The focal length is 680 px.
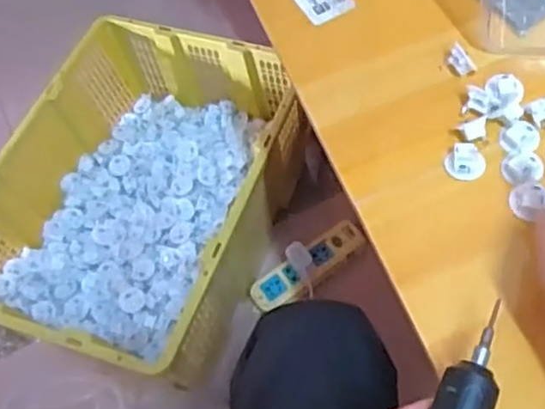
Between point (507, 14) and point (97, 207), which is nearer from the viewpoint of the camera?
point (507, 14)

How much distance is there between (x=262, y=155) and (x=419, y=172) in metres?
0.369

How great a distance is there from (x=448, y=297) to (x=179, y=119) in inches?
27.90

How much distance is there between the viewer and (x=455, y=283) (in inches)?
19.88

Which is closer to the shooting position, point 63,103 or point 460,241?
point 460,241

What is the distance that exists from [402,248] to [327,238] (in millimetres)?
515

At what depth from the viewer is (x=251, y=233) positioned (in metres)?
0.969

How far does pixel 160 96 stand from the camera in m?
1.168

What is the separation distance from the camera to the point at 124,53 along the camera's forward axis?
3.699ft

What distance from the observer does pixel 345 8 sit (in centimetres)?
66.5

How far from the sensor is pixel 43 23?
1.764 m

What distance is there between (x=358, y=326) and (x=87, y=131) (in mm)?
657

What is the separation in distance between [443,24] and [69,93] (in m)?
0.620

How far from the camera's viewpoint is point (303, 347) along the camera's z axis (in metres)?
0.555

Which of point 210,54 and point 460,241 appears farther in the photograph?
point 210,54

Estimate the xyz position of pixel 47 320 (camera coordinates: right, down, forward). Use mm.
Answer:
(-291, 150, 960)

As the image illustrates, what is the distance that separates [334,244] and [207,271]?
273 mm

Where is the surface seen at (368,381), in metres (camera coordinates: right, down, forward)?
(0.081, 0.143, 0.564)

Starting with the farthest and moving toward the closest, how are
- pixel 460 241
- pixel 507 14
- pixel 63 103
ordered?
pixel 63 103, pixel 507 14, pixel 460 241

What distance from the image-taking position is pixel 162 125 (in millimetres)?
1116

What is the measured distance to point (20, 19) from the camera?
5.724 feet

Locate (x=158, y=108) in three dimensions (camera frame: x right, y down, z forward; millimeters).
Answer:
(-183, -161, 1143)

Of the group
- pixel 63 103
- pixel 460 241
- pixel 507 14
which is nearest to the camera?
pixel 460 241
